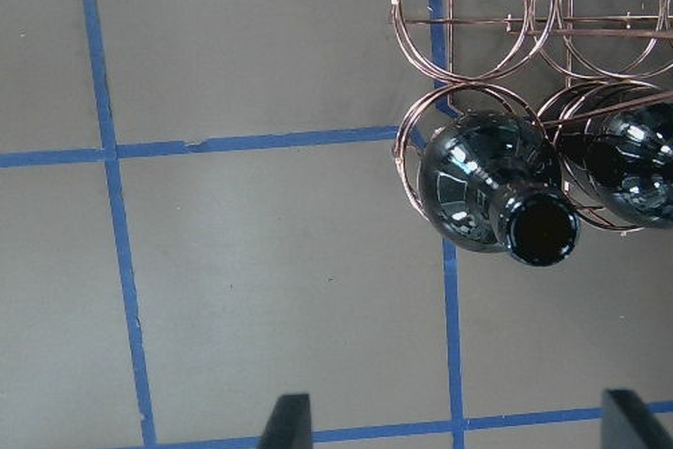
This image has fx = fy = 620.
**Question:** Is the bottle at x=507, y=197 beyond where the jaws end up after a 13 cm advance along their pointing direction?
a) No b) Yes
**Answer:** a

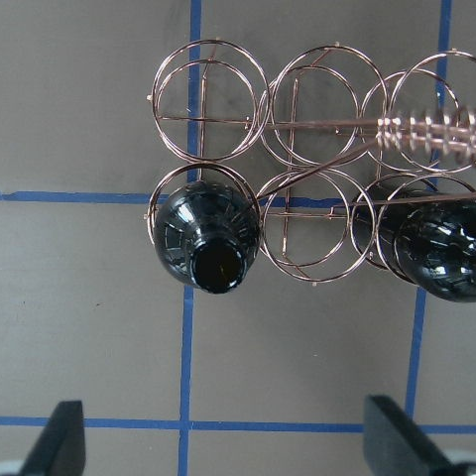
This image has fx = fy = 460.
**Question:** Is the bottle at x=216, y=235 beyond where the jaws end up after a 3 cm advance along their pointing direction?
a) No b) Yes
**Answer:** b

